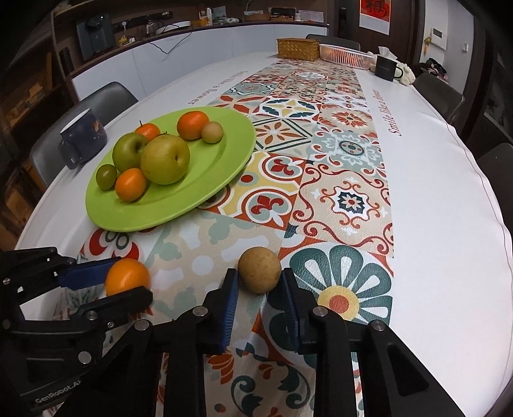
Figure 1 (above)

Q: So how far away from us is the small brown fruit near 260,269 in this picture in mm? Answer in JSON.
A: {"estimate_mm": 111}
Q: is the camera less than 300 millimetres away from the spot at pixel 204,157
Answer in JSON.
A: {"estimate": true}
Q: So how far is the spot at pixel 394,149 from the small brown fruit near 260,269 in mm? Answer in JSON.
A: {"estimate_mm": 245}
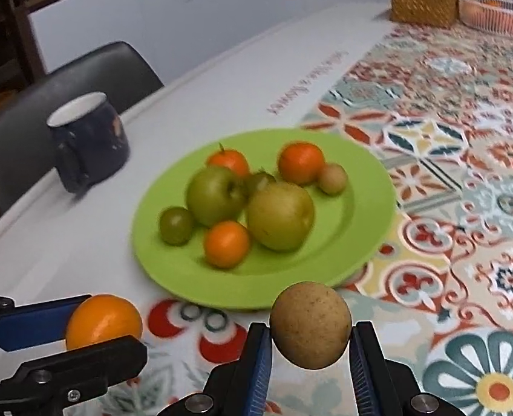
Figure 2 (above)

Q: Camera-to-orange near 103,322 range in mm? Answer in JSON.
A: {"estimate_mm": 134}
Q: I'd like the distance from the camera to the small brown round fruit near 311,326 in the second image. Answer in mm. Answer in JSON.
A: {"estimate_mm": 106}
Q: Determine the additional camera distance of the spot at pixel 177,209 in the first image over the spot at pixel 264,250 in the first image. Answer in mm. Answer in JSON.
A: {"estimate_mm": 24}
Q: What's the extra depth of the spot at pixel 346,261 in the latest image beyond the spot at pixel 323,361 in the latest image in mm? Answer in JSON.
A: {"estimate_mm": 133}
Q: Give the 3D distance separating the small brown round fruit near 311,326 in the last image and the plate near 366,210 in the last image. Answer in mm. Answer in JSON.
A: {"estimate_mm": 189}
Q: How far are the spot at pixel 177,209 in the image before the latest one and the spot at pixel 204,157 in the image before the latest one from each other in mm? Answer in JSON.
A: {"estimate_mm": 83}
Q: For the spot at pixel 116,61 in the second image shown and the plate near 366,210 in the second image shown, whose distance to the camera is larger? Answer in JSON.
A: {"estimate": "spot at pixel 116,61 in the second image shown"}
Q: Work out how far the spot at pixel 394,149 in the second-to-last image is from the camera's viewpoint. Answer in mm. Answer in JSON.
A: {"estimate_mm": 212}
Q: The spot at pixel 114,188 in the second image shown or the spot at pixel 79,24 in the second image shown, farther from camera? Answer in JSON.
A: {"estimate": "spot at pixel 79,24 in the second image shown"}
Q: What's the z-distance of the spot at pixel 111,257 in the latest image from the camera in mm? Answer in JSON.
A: {"estimate_mm": 314}
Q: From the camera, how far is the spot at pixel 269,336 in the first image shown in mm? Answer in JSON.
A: {"estimate_mm": 108}
